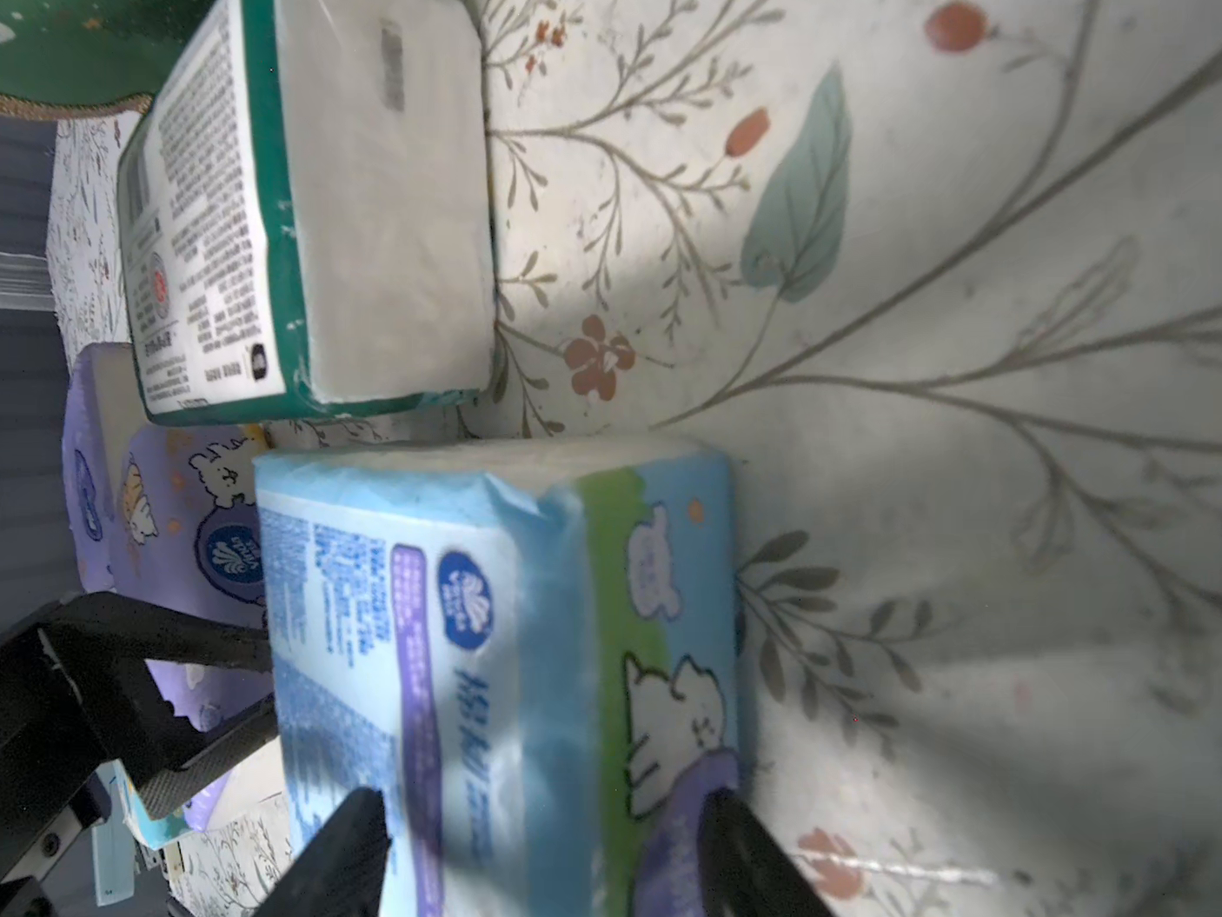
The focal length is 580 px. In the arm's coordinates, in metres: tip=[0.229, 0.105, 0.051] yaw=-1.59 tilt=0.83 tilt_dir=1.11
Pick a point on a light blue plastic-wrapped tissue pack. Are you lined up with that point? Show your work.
Light blue plastic-wrapped tissue pack: at (506, 663)
Going straight down, the gripper lands at: (551, 822)
Gap right in the image ≈ 0.002 m
Gap up in the image ≈ 0.029 m
Image right, in the arm's axes = (cos(yaw), sin(yaw)) = (cos(-1.59), sin(-1.59)) = (-0.019, -1.000)
Image up, in the arm's axes = (-sin(yaw), cos(yaw)) = (1.000, -0.019)
Move = gap right * image right + gap up * image up = 0.002 * (-0.019, -1.000) + 0.029 * (1.000, -0.019) = (0.029, -0.003) m
New position = tip + move = (0.229, 0.105) + (0.029, -0.003) = (0.258, 0.102) m
Distance to move = sqrt(0.029^2 + (-0.003)^2) = 0.029 m
Lined up (within 0.02 m)? 0.029 >= 0.02, so no
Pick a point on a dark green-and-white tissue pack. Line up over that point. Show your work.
Dark green-and-white tissue pack: at (371, 202)
Going straight down, the gripper lands at: (551, 822)
Gap right in the image ≈ -0.060 m
Gap up in the image ≈ 0.102 m
Image right, in the arm's axes = (cos(yaw), sin(yaw)) = (cos(-1.59), sin(-1.59)) = (-0.019, -1.000)
Image up, in the arm's axes = (-sin(yaw), cos(yaw)) = (1.000, -0.019)
Move = gap right * image right + gap up * image up = -0.060 * (-0.019, -1.000) + 0.102 * (1.000, -0.019) = (0.103, 0.058) m
New position = tip + move = (0.229, 0.105) + (0.103, 0.058) = (0.332, 0.163) m
Distance to move = sqrt(0.103^2 + 0.058^2) = 0.118 m
Lined up before the move (within 0.02 m)? 0.118 >= 0.02, so no
